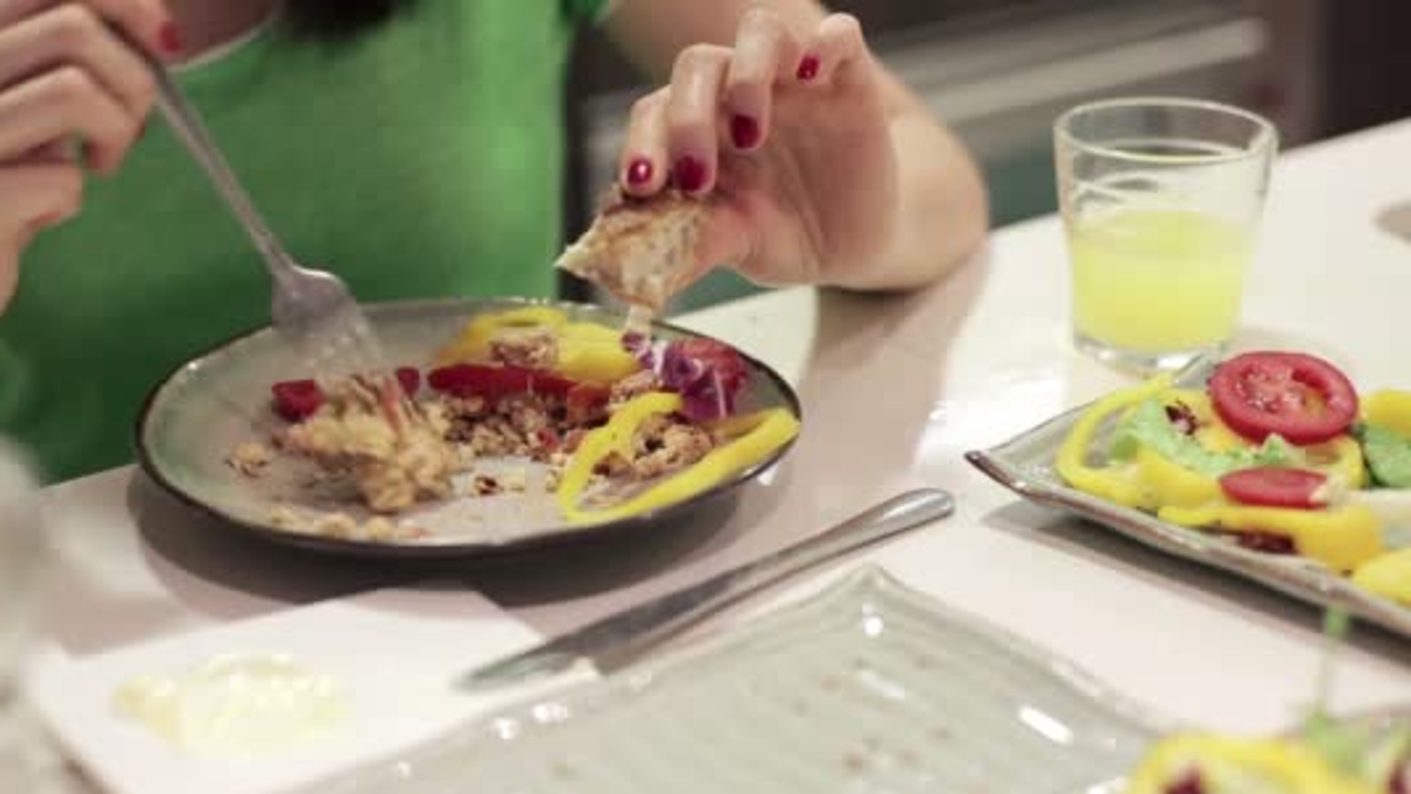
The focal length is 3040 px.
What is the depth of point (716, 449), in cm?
108.6
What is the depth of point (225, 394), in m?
1.138
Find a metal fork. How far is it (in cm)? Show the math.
Position in the image: (294, 286)
Edge pixels: (138, 48), (360, 370)
Size in pixels = √((360 − 138)² + (370 − 48)²) = 391 px
Physical size ≈ 14.4 cm
Distance = focal length × physical size ÷ size in pixels = 3040 × 14.4 ÷ 391 = 112.0 cm
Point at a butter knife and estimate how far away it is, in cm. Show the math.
Position in the image: (702, 600)
Edge pixels: (470, 689), (950, 499)
Size in pixels = √((950 − 470)² + (689 − 499)²) = 516 px
Physical size ≈ 17.0 cm
Distance = focal length × physical size ÷ size in pixels = 3040 × 17.0 ÷ 516 = 100.2 cm
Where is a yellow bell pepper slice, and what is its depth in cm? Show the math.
Position in the image: (684, 484)
Edge pixels: (560, 484), (797, 426)
Size in pixels = √((797 − 560)² + (484 − 426)²) = 244 px
Physical size ≈ 8.7 cm
Distance = focal length × physical size ÷ size in pixels = 3040 × 8.7 ÷ 244 = 108.4 cm
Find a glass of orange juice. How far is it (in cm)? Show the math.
Position in the image: (1159, 225)
Edge pixels: (1143, 370), (1172, 98)
Size in pixels = √((1172 − 1143)² + (370 − 98)²) = 274 px
Physical size ≈ 11.0 cm
Distance = focal length × physical size ÷ size in pixels = 3040 × 11.0 ÷ 274 = 122.0 cm
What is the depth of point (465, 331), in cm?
118.9
